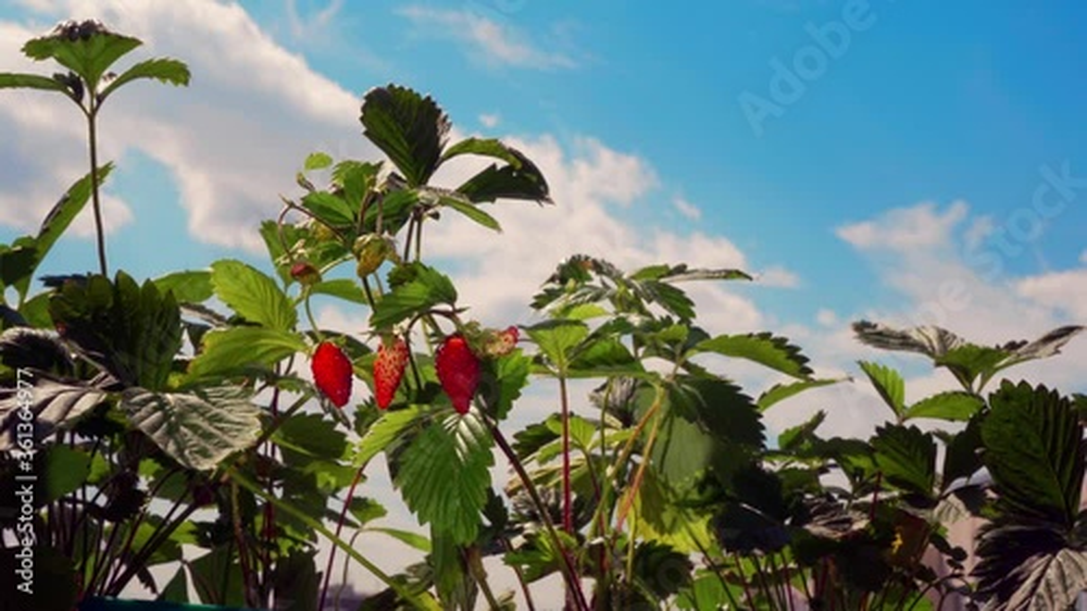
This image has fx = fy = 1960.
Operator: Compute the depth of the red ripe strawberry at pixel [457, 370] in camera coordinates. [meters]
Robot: roughly 0.538 meters
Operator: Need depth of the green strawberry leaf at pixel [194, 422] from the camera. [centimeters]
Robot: roughly 50.1 centimeters
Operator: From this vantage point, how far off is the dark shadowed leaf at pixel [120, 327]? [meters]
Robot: roughly 0.533 meters
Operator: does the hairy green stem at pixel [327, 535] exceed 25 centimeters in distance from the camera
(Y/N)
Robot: Y
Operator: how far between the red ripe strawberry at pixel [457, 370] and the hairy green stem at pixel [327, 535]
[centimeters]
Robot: roughly 6.3 centimeters
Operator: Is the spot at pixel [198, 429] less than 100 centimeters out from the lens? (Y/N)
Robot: Y
